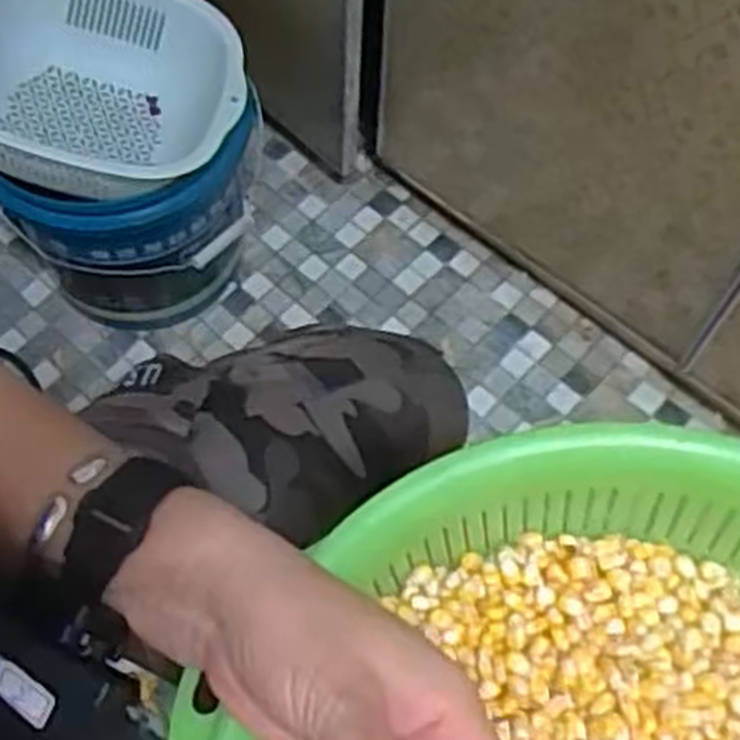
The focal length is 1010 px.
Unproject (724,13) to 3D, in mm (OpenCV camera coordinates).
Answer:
(239, -243, 711)

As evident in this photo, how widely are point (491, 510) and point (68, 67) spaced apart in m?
0.75

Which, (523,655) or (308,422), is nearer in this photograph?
(523,655)

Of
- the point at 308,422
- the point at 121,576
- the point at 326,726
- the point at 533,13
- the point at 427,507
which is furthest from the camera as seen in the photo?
the point at 533,13

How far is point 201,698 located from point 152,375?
0.843ft

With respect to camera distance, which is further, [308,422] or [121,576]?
[308,422]

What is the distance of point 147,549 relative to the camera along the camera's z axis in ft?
1.17

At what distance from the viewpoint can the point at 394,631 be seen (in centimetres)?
34.1

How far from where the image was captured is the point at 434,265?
1.16 metres

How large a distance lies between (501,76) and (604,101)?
0.918 ft

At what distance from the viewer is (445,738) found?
334 mm

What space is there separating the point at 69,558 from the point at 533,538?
201mm

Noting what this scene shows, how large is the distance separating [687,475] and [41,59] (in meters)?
0.80

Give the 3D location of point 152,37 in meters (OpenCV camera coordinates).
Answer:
(-0.220, -0.337, 0.992)

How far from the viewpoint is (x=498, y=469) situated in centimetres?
42.8

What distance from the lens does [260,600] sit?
33.7 centimetres

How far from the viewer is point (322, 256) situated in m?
1.16

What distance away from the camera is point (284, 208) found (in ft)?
3.91

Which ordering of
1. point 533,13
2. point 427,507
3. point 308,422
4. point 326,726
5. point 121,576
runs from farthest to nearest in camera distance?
point 533,13 > point 308,422 > point 427,507 > point 121,576 > point 326,726

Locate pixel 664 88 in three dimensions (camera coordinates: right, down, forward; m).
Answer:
(0.224, -0.218, 0.803)

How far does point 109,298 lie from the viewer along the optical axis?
1.03 meters

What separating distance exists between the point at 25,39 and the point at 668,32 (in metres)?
0.60

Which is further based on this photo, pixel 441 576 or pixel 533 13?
pixel 533 13
